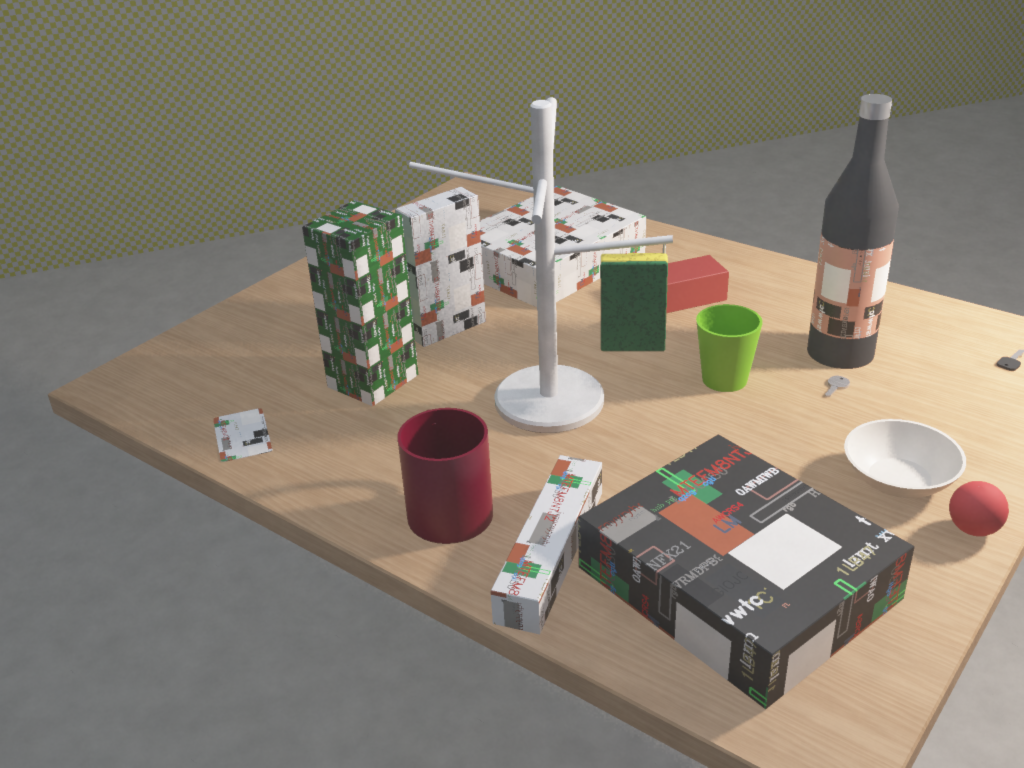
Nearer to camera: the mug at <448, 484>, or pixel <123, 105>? The mug at <448, 484>
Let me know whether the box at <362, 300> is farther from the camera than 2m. No
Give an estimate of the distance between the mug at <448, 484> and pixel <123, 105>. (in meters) 2.64m
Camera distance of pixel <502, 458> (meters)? 1.14m
